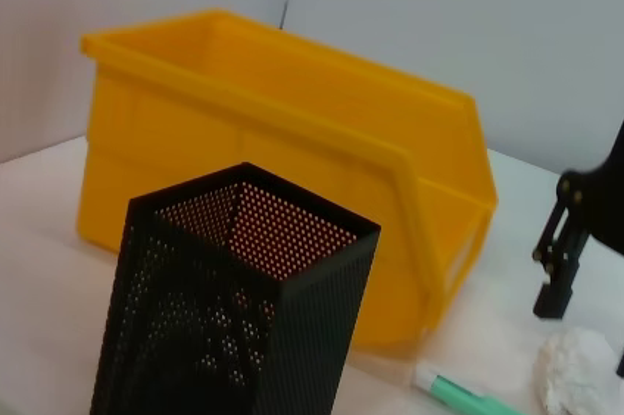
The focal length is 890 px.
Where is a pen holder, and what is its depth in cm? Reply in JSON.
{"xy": [237, 289], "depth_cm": 30.8}
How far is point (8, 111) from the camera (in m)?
0.555
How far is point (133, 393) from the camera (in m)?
0.337
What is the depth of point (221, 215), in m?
0.383
